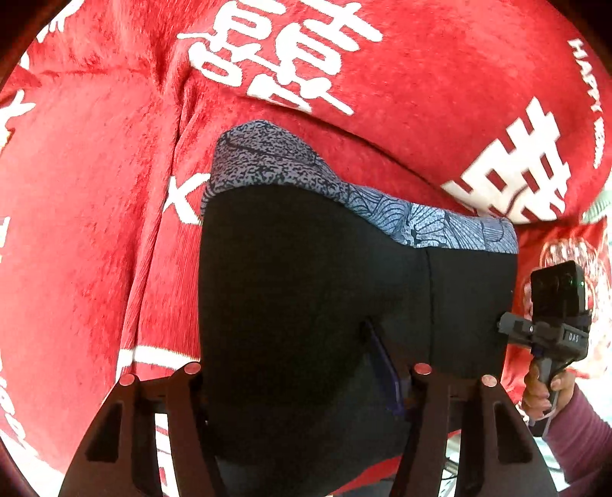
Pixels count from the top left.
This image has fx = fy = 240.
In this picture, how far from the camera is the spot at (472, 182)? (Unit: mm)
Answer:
282 mm
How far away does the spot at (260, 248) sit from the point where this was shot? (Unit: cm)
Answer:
9.7 cm
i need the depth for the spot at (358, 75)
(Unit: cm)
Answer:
16.8 cm
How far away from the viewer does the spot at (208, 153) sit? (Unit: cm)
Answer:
20.3 cm
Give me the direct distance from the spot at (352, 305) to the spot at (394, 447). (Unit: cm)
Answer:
8.9 cm
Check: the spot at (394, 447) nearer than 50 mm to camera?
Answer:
no
